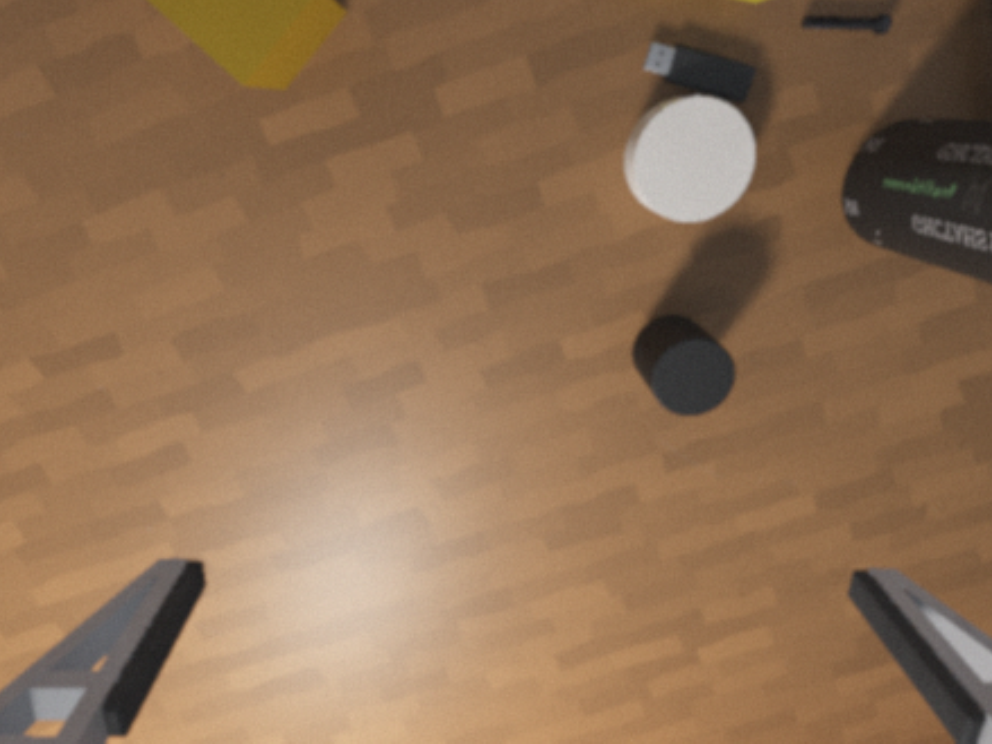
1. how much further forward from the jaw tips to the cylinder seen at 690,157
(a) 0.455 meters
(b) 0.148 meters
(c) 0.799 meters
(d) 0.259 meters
(d)
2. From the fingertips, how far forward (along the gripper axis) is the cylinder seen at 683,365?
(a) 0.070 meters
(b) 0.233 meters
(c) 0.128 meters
(b)
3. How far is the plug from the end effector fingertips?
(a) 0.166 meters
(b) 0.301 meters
(b)
